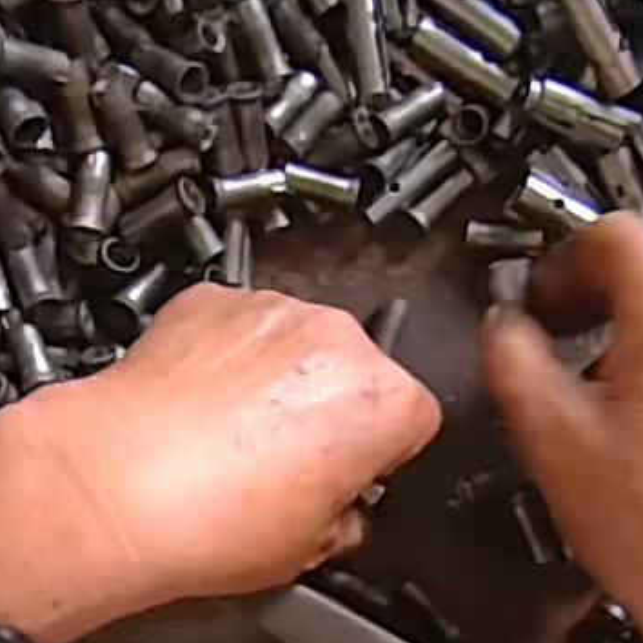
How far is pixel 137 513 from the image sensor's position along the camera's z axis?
226mm

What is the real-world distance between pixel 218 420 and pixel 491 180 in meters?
0.15

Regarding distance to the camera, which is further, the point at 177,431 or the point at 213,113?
the point at 213,113

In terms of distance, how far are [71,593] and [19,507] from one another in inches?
0.87

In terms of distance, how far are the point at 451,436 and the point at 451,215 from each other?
0.242 feet

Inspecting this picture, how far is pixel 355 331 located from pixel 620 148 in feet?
0.40

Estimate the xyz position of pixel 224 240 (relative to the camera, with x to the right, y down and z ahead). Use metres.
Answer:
(-0.031, -0.025, 0.334)

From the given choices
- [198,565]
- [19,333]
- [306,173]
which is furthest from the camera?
[306,173]

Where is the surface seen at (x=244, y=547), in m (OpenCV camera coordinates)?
(-0.018, 0.054, 0.242)

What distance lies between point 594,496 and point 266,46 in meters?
0.17

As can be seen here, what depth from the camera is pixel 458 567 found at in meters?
0.35

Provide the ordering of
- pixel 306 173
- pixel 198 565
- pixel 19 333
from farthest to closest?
pixel 306 173 → pixel 19 333 → pixel 198 565

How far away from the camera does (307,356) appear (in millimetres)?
269

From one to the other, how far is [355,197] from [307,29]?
2.13 inches

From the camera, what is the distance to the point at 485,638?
345 millimetres

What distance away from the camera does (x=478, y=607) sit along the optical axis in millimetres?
346

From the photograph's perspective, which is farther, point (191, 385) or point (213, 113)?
point (213, 113)

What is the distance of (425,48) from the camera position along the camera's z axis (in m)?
0.35

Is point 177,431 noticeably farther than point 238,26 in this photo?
No

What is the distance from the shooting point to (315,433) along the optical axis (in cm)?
25.7

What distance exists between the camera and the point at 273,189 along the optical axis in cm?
33.2

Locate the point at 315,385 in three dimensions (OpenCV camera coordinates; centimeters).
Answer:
(-0.2, 1.7, 26.3)

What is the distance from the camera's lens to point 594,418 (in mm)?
269
